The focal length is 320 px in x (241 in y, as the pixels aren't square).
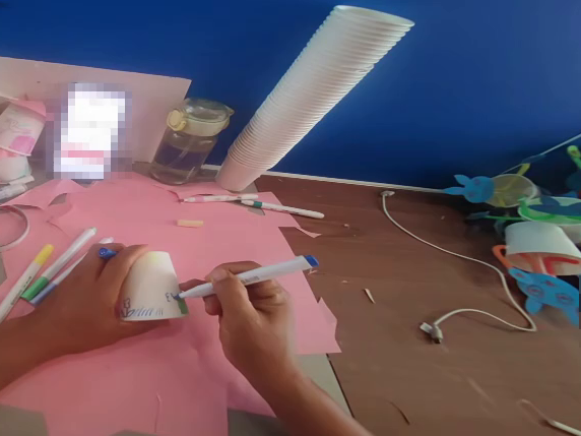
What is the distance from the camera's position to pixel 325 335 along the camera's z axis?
42.3 centimetres

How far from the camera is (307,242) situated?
1.690 ft

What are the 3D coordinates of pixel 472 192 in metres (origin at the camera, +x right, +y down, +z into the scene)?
(0.251, -0.061, 0.711)

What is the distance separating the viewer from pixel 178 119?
36.5 cm

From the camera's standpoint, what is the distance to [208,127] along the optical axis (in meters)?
0.38

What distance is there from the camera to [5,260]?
0.27 meters

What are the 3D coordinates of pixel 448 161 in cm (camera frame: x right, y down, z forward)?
(21.3, -11.9, 66.7)

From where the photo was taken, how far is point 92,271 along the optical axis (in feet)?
0.84

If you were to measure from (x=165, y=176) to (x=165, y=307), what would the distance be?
27.0cm

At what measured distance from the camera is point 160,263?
298 millimetres

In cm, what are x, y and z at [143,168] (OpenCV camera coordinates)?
(-20.2, -9.6, 46.7)

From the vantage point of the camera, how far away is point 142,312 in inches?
10.50

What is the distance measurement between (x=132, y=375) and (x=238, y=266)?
15.8 centimetres

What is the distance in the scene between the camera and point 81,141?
37.4 centimetres
